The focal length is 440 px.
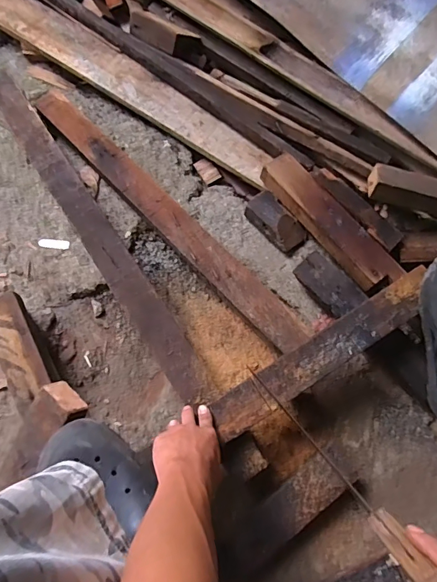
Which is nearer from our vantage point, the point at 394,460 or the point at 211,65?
the point at 394,460

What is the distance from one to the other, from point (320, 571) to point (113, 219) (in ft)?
2.308

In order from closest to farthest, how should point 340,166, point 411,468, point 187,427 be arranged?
point 187,427
point 411,468
point 340,166

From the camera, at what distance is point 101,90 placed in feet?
3.028

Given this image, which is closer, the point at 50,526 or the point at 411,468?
the point at 50,526

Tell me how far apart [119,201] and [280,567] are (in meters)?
0.707

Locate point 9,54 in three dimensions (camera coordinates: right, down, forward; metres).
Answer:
(-0.479, -0.542, 1.018)

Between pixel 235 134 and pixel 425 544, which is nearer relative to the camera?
pixel 425 544

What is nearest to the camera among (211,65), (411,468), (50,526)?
(50,526)

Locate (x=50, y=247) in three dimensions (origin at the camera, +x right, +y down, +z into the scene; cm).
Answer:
(-32.5, -8.4, 86.1)

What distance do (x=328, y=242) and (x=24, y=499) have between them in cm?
61.6

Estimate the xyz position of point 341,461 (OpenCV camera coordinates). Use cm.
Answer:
(18.9, 26.1, 67.8)

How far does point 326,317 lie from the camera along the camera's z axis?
2.577 feet

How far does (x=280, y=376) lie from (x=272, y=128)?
0.482 m

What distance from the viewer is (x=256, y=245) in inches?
33.06

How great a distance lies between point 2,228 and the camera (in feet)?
2.888

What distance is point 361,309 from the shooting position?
669mm

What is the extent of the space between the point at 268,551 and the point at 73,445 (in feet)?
1.115

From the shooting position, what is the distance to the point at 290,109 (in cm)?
84.9

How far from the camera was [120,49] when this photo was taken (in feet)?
3.052

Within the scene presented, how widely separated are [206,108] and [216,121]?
0.102ft

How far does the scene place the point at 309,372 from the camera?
2.118ft

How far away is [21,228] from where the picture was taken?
0.877m
